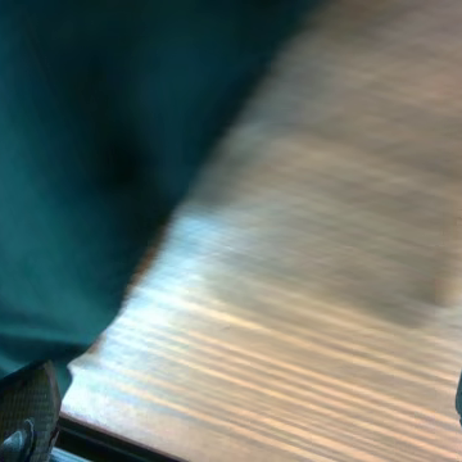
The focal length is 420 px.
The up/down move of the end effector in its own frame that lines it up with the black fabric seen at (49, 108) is 57 mm up.
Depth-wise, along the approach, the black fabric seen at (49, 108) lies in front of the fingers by 26 mm.
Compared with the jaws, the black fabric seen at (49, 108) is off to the left.
